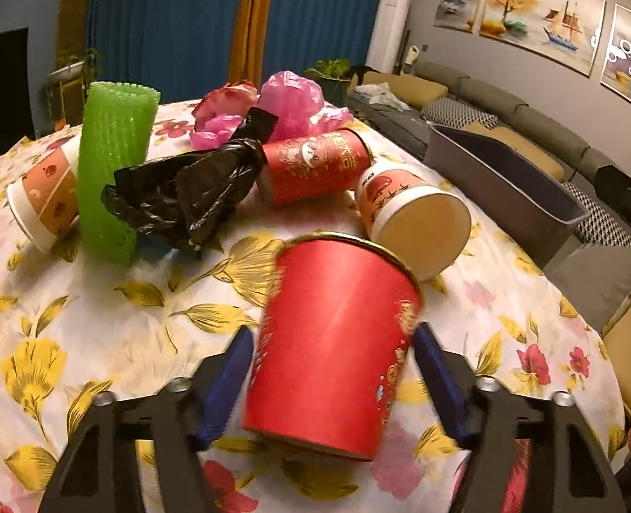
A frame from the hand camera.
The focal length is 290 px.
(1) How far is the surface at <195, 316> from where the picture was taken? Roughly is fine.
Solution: Approximately 6 in.
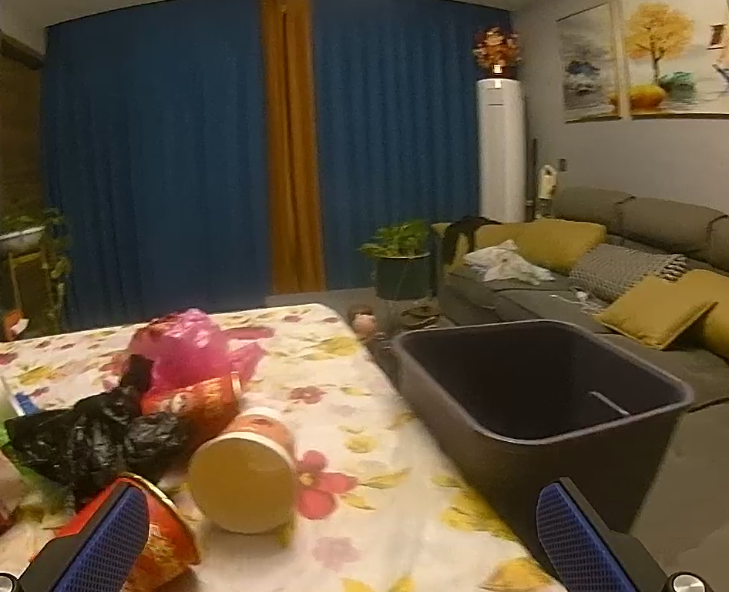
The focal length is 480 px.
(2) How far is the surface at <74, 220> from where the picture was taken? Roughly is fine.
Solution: Approximately 117 in.
